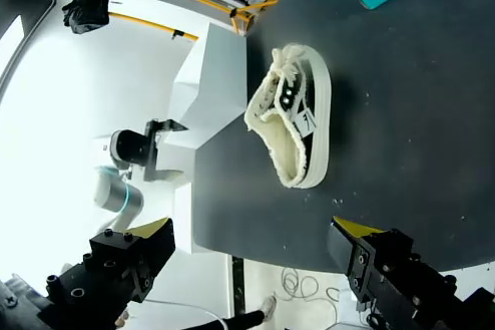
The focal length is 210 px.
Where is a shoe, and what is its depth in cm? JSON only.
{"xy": [288, 109], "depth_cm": 29.2}
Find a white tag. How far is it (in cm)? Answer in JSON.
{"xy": [304, 120], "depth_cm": 30.0}
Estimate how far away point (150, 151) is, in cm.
42.1
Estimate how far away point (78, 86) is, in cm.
125.0
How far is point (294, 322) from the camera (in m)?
1.097
